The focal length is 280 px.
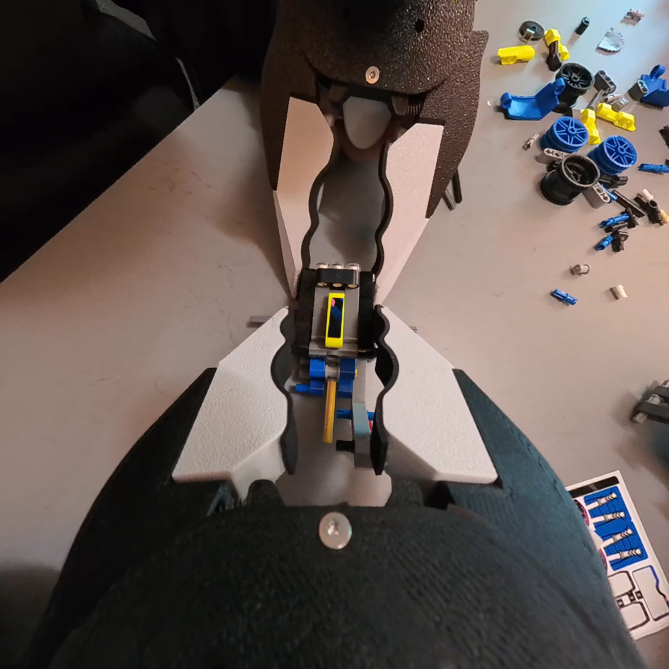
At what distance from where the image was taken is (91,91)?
202 millimetres

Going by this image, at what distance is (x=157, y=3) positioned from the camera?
0.207 metres

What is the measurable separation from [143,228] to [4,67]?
0.362 feet

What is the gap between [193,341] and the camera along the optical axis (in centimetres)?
17.4

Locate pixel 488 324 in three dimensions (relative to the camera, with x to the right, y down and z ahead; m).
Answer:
(0.107, -0.007, 0.195)

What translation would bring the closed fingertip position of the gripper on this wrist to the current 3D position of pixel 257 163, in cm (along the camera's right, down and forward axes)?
(-5.8, -11.4, 5.8)

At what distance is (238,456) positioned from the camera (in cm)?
6.5

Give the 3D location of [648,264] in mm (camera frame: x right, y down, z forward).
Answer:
(246, -55, 220)

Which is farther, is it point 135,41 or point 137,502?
point 135,41

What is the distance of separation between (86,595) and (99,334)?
16.7 cm

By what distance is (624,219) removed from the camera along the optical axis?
0.737 feet

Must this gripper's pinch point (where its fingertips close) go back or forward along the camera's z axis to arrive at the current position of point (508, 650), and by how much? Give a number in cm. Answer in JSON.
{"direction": "back", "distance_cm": 11.5}

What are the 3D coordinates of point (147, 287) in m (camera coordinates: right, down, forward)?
(-0.120, -0.030, 0.180)

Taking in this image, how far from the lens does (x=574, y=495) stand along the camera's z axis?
0.171 m

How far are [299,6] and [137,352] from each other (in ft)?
0.614

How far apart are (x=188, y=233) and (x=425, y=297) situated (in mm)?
169

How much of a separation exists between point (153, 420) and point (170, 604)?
0.144 metres

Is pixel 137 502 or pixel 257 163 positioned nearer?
pixel 137 502

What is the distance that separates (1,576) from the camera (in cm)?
13.7

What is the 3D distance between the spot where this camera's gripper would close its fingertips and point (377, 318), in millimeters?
36

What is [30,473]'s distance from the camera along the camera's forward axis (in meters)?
0.149

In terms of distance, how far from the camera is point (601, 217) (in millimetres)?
228

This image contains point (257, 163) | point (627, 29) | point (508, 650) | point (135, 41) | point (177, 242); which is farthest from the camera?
point (627, 29)

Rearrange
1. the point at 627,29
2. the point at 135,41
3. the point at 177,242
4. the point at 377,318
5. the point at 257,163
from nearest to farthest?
the point at 377,318
the point at 177,242
the point at 257,163
the point at 135,41
the point at 627,29

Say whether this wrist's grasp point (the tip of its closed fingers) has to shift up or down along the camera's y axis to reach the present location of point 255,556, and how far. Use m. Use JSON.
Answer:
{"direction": "down", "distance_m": 0.051}

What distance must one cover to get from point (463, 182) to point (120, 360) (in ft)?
0.901

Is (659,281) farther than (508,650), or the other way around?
(659,281)
